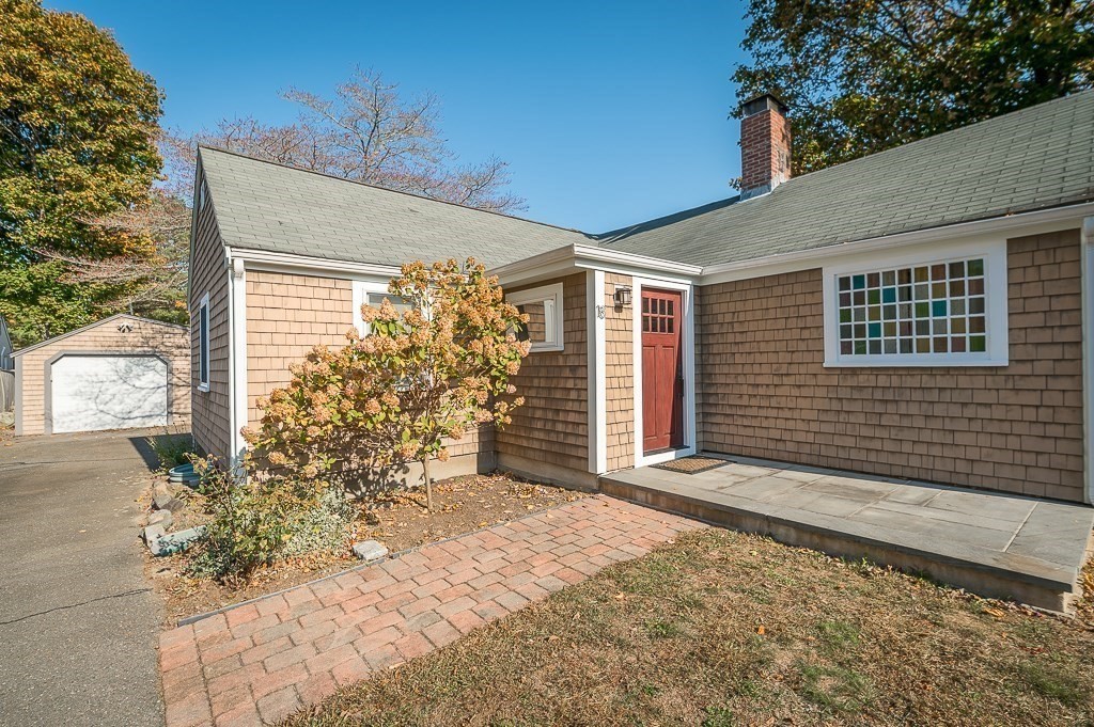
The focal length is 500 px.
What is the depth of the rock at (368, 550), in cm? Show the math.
Edges: (354, 555), (385, 546)
Actual span ~ 28.8 cm
Span in pixels = sqrt((385 - 354)**2 + (555 - 546)**2) = 32 px
Depth = focal length * actual span / span in pixels = 500 * 28.8 / 32 = 450.0 cm
